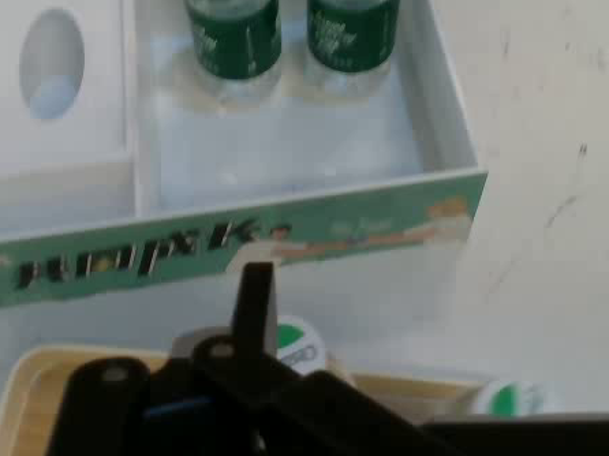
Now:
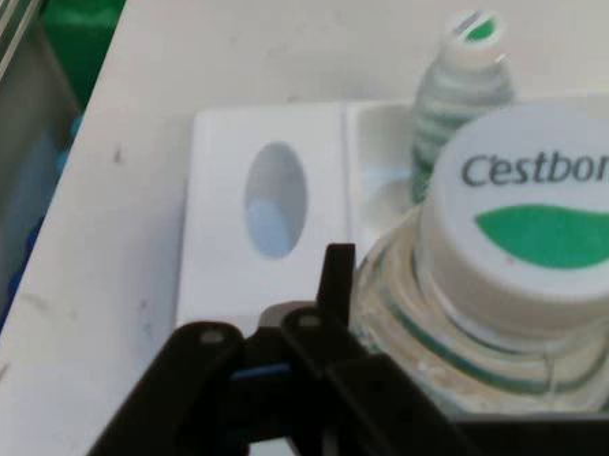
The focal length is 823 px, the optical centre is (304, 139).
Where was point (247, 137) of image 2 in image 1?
[23, 5]
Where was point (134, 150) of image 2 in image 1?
out of view
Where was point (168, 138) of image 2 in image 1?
out of view
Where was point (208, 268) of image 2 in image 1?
out of view
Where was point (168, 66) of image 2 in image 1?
out of view
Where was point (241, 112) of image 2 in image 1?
out of view
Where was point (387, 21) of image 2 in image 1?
out of view
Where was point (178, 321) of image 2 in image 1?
out of view
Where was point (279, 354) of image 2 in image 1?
on the gripper
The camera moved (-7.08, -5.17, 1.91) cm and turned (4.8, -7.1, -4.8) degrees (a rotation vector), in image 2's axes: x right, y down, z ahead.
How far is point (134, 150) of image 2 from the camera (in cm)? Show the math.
Same point in image 1: out of view, so can't triangulate
Depth by eye ~ 64.8 cm
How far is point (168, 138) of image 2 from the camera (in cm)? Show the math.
Same point in image 1: out of view, so can't triangulate
Depth by eye ~ 65.2 cm
